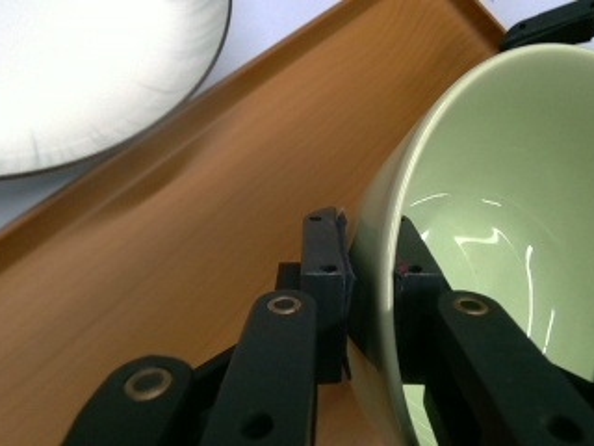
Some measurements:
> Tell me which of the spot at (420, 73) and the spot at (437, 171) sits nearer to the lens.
the spot at (437, 171)
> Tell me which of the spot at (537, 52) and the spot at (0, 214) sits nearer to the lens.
the spot at (537, 52)
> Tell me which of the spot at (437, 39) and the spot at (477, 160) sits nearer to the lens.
the spot at (477, 160)
